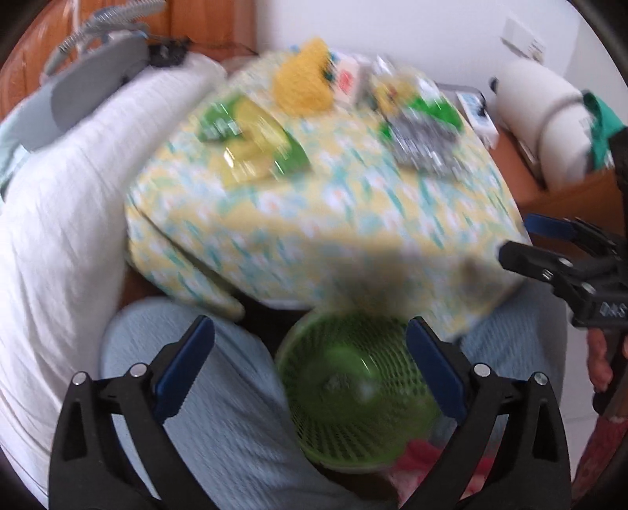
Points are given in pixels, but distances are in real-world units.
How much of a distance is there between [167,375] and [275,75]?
291 mm

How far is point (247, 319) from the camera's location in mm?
341

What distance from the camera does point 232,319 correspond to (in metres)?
0.282

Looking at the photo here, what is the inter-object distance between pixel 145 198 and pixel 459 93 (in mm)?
649

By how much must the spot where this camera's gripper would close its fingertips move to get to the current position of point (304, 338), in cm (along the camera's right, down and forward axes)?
(-0.8, 9.8, 23.8)

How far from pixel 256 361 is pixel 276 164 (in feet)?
0.558

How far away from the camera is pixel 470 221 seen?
17.0 cm

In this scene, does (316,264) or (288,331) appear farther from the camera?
(288,331)

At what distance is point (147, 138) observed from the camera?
7.63 inches

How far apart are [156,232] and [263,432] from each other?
0.638 ft

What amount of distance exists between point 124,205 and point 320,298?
238 mm

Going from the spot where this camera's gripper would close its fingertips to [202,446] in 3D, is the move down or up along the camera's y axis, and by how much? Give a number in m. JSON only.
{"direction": "down", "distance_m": 0.094}

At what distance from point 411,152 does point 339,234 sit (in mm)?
101

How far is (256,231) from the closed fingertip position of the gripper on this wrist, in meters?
0.085

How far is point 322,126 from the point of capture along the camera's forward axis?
0.223 m

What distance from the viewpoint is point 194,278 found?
0.745 ft

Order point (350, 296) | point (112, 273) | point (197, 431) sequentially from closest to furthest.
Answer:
point (197, 431) → point (112, 273) → point (350, 296)

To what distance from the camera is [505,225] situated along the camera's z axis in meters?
0.173

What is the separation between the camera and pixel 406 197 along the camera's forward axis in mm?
175

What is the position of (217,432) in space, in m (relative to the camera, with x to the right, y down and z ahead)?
(-0.064, 0.122, 0.124)

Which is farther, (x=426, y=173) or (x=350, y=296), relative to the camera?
(x=350, y=296)

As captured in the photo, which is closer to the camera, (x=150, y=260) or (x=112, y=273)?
(x=112, y=273)

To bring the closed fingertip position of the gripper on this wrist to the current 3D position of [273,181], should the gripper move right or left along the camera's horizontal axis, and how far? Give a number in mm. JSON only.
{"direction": "left", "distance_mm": 27}

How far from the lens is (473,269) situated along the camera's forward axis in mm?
188

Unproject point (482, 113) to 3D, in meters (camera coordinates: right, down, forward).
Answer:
(0.353, -0.289, 0.332)

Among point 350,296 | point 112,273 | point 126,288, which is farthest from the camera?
point 350,296

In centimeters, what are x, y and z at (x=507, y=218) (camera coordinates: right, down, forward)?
(19.7, -3.7, 17.8)
